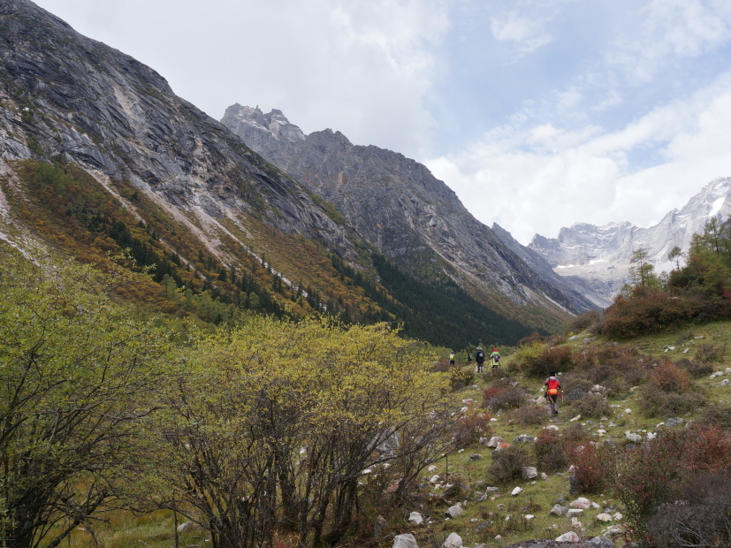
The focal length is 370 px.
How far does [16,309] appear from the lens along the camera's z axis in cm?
744

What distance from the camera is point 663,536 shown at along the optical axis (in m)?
5.74

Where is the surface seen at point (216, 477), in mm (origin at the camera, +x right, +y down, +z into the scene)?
(-3591, 4944, 9018)

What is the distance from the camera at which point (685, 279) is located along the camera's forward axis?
2536 cm

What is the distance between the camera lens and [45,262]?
30.5ft

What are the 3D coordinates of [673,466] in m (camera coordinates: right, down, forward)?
(6.10, 3.80, 7.01)

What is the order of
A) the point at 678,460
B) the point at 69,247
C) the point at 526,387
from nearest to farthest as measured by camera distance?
the point at 678,460 < the point at 526,387 < the point at 69,247

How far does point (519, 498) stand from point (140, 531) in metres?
13.5

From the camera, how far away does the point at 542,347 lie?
79.7 feet

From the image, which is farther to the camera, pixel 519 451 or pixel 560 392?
pixel 560 392

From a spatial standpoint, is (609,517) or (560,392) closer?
(609,517)

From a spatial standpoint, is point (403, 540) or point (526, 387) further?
point (526, 387)

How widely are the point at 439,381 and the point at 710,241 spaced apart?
2018 inches

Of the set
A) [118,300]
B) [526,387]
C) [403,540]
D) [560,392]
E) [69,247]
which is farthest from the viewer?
[69,247]

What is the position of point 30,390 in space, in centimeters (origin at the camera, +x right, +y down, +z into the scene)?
(-685, 239, 778)

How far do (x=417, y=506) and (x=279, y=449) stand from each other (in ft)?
18.4

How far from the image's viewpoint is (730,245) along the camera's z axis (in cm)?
3981

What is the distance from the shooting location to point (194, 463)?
29.6 feet

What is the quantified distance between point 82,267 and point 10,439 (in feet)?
13.2

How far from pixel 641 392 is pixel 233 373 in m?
16.0

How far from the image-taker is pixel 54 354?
7548 millimetres

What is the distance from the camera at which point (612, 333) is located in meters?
25.1

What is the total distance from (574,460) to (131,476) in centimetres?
1172
